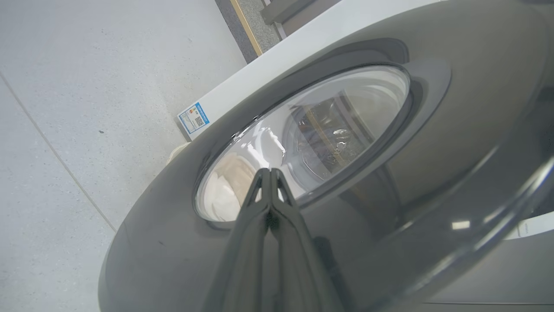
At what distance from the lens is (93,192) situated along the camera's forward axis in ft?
1.592

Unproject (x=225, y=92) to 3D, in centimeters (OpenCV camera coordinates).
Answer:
(-11.0, -12.5, 44.9)

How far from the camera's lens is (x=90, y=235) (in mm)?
453

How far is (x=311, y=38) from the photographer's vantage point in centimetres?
30.1

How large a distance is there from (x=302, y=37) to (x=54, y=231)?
60.2 cm

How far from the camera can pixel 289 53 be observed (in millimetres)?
319

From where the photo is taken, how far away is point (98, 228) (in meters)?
0.469

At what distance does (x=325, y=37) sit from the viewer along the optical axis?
0.296 metres

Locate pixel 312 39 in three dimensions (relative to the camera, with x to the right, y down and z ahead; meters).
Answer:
(0.050, -0.162, 0.302)

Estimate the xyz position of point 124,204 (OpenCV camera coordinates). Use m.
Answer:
(-0.389, 0.135, 0.525)

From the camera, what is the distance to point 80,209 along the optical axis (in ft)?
1.491

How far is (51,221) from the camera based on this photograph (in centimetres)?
40.8

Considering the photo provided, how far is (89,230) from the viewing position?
1.493 feet
